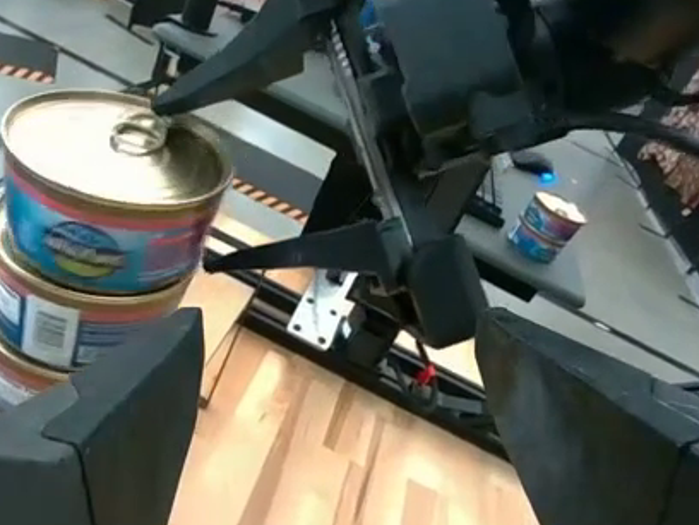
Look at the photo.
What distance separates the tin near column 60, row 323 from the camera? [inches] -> Approx. 8.0 in
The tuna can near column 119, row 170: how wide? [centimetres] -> Approx. 7.4 cm
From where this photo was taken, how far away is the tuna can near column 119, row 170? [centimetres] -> Approx. 19.8 cm
